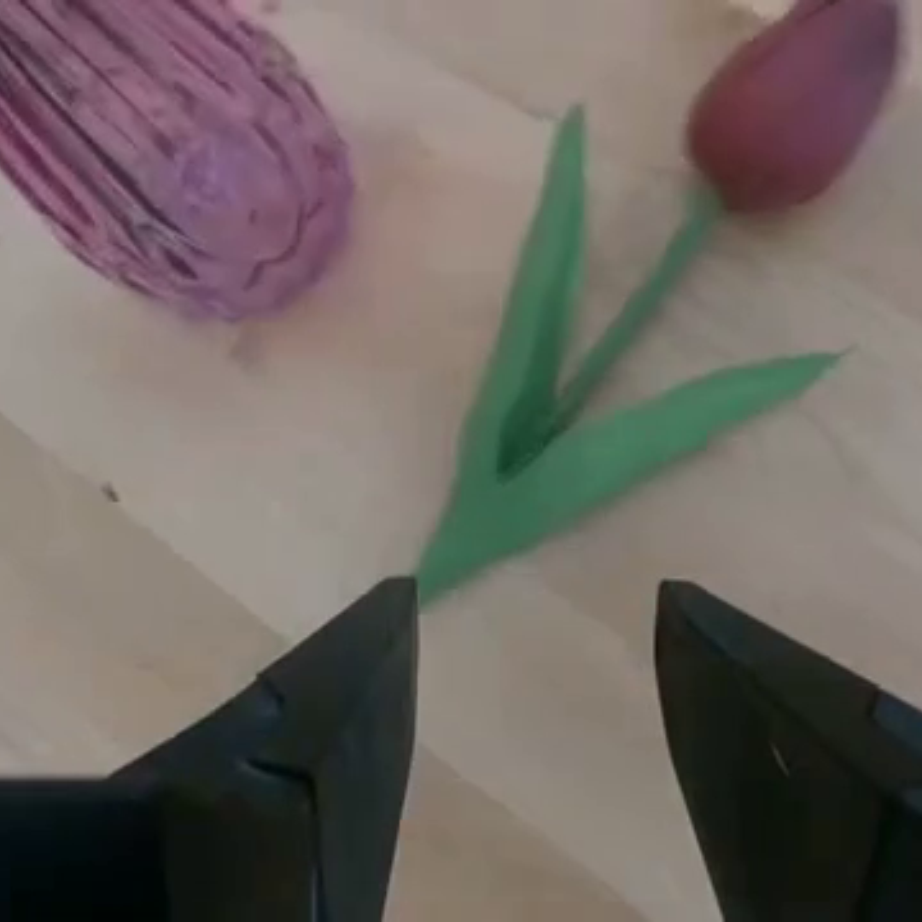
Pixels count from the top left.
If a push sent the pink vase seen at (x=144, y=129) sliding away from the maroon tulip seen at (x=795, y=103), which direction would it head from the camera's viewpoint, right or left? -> Left
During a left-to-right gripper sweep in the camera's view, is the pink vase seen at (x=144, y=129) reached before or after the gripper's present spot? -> Before
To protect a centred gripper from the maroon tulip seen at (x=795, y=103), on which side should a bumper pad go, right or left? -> Right
